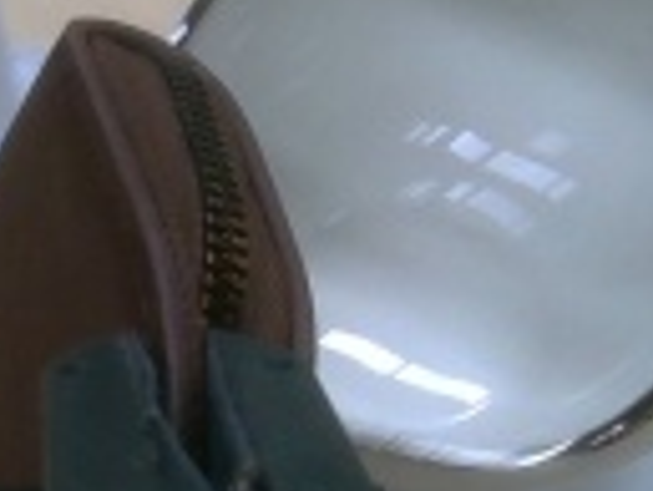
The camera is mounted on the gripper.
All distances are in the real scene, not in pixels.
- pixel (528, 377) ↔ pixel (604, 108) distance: 56 millimeters
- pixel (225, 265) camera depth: 127 millimeters
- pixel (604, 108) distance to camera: 244 millimeters
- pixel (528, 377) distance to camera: 235 millimeters
